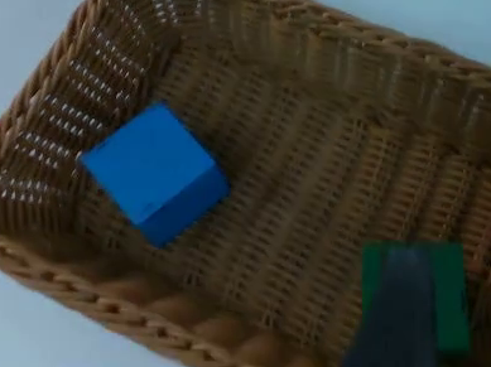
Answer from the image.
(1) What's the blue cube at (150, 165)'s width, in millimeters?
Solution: 48 millimeters
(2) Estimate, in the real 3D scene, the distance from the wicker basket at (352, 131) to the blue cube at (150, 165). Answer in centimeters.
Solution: 11.8 centimeters
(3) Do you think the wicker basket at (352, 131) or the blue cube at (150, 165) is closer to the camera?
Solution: The blue cube
